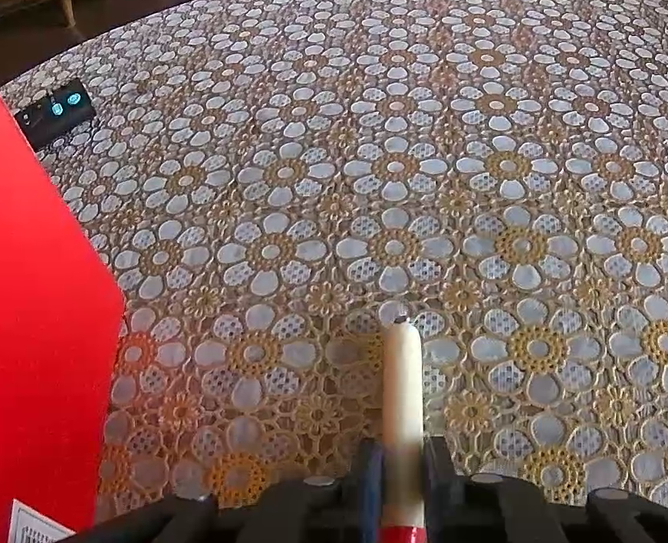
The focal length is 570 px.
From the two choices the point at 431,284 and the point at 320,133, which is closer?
the point at 431,284

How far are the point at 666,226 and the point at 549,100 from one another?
3.63 inches

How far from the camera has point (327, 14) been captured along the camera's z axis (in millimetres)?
343

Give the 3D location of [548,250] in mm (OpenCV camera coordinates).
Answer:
(81, -9, 206)

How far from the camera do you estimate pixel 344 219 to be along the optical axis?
0.229 metres

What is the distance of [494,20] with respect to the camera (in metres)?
0.318

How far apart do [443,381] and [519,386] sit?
25 millimetres

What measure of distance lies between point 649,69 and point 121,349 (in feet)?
0.991

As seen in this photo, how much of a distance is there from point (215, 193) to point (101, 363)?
94mm

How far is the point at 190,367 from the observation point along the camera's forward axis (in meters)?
0.197

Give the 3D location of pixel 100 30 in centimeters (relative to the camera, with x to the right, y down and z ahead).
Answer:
(-70.5, -71.9, 150.5)

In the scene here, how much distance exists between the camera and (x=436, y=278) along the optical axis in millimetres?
206

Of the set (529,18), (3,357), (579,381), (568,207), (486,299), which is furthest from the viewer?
(529,18)

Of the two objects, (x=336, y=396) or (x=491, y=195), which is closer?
(x=336, y=396)

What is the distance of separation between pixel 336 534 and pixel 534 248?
15.2 cm

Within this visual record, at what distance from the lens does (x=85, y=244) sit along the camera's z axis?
0.189 meters

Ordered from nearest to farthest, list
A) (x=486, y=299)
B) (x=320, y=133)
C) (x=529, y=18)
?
(x=486, y=299)
(x=320, y=133)
(x=529, y=18)

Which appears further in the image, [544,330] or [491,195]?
[491,195]

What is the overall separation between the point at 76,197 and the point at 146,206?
47mm

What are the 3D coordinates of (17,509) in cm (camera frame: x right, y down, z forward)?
(-8.7, 6.1, 12.7)

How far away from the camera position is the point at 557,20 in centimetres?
31.4

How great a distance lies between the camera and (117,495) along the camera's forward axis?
17.0 centimetres

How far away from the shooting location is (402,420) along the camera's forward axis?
5.50 inches
